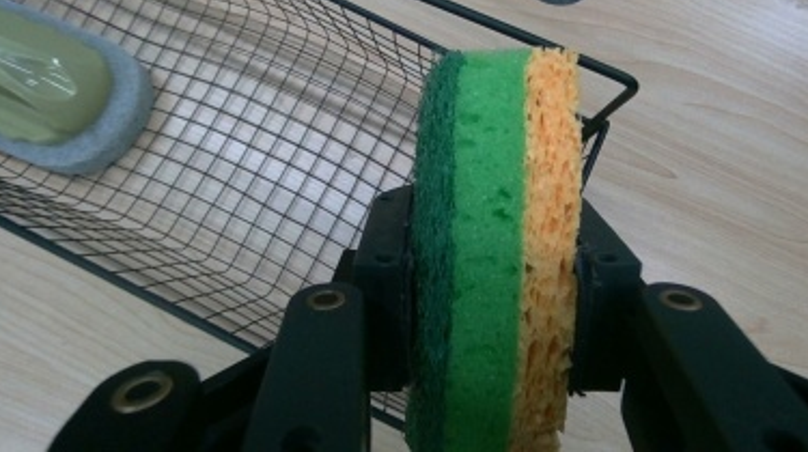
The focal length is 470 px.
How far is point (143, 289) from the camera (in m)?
0.17
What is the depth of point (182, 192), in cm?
26.2
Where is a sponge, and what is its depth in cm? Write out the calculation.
Position in the image: (67, 97)
Endpoints: (24, 161), (76, 28)
Apparent size = sqrt((76 - 24)^2 + (161 - 28)^2) = 143 px
True size ≈ 7.7 cm
Distance from the camera = focal length * true size / apparent size = 470 * 7.7 / 143 = 25.3 cm
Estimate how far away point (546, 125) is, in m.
0.08
